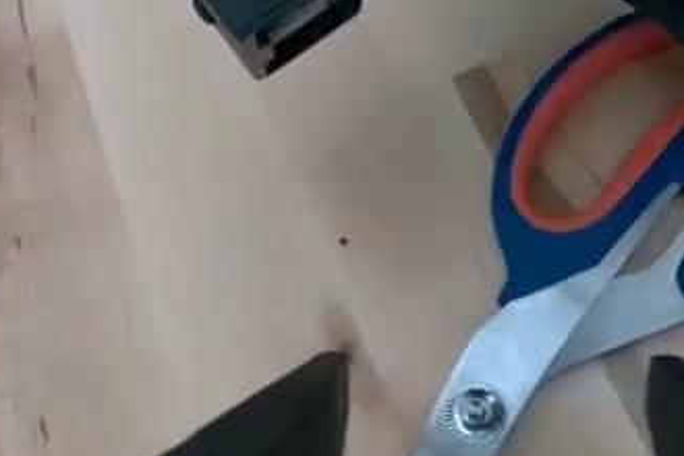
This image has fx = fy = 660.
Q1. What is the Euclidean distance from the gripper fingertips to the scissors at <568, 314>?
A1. It's 0.040 m.

